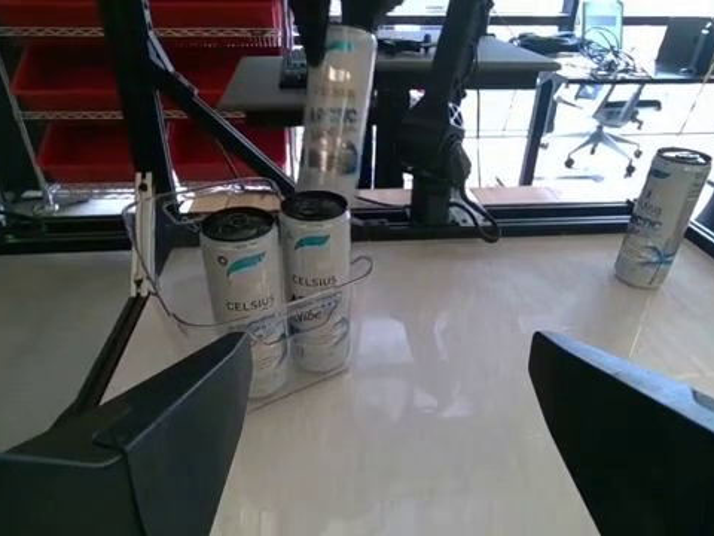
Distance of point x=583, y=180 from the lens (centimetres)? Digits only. 308.4
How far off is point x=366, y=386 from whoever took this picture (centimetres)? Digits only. 44.1
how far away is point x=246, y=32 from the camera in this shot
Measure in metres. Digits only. 2.132
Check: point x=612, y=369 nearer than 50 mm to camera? No
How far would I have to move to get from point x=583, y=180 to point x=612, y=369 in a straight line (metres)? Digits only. 3.362
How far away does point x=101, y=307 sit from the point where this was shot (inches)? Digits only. 22.5
